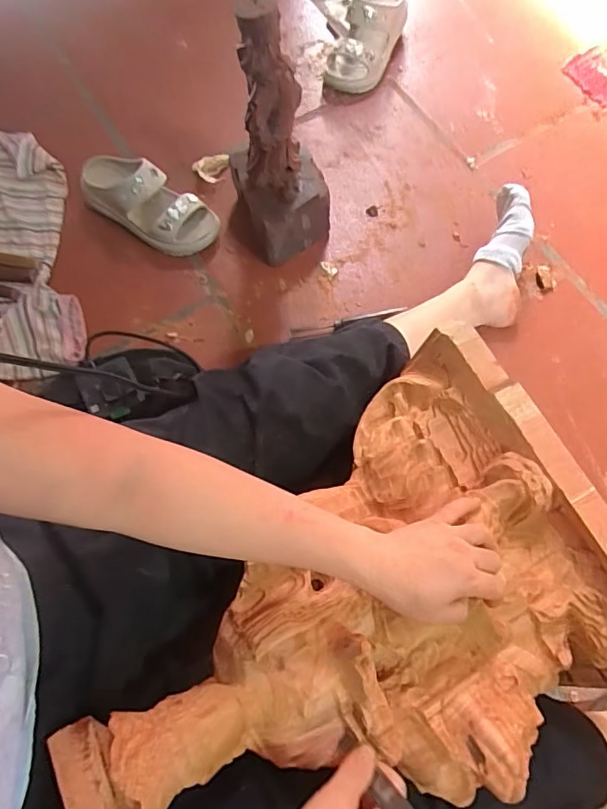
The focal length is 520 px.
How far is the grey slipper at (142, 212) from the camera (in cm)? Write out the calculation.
Edges: (84, 162), (212, 244)
Actual size across the view ≈ 25.0 cm
Size in pixels = √((212 − 84)² + (244 − 162)²) = 152 px
Distance = focal length × actual size ÷ size in pixels = 520 × 25.0 ÷ 152 = 85.5 cm
